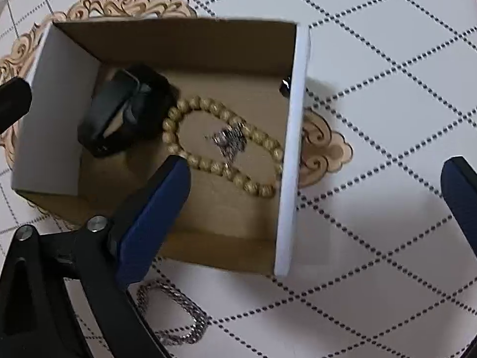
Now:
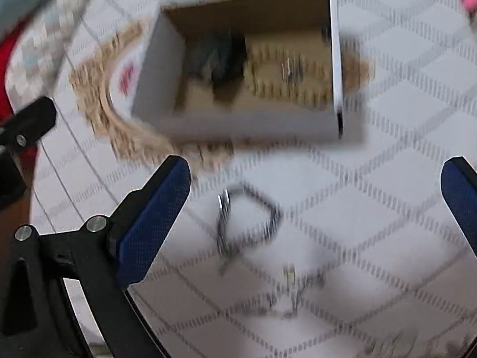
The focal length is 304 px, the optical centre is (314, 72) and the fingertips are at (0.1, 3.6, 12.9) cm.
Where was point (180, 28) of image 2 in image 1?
[86, 48]
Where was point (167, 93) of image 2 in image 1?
[65, 144]
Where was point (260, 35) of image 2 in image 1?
[197, 75]
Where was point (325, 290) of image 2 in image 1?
out of view
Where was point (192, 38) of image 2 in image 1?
[105, 61]
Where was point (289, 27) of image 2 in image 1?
[238, 70]
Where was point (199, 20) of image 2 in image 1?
[114, 42]
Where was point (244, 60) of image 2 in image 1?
[165, 116]
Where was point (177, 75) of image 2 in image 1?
[80, 117]
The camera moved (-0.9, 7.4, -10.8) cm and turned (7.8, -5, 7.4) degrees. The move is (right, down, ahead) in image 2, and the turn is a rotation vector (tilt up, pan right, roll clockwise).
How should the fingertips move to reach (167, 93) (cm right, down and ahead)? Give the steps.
Same point in image 1: (65, 144)
Lens distortion: too large to triangulate
Depth ≈ 27.5 cm
Right of the camera ≈ -14.5 cm
Down from the camera ≈ 2.1 cm
From the fingertips = (right, down, depth) − fingertips = (-14.5, 2.1, 27.5) − (0.1, 3.6, 12.9) = (-14.6, -1.5, 14.6) cm
If I closed now, would that point be between the fingertips? no
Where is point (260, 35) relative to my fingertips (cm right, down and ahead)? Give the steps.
Same point in image 1: (197, 75)
Lens distortion: small
With the camera's turn undone = (197, 75) rotated by (-7.8, 5, -7.4) degrees = (229, 129)
Shift in y = 129 − 35 = 94 px
Pixels from centre = 129 − 72 = 57 px
Depth = (focal length × move down − pixels from centre × move ahead) / shift = (304 × 7.4 − 57 × (-10.8)) / 94 = (2249.6 − (-615.6)) / 94 = 2865.2 / 94 = 30.5 cm
Right of the camera = (x − centre x) × depth / focal length = (260 − 314) × 30.5 / 304 = -5.4 cm
Down from the camera = (y − centre y) × depth / focal length = (35 − 72) × 30.5 / 304 = -3.7 cm
From the fingertips = (right, down, depth) − fingertips = (-5.4, -3.7, 30.5) − (0.1, 3.6, 12.9) = (-5.5, -7.3, 17.6) cm
If I closed now, would that point be between the fingertips? no
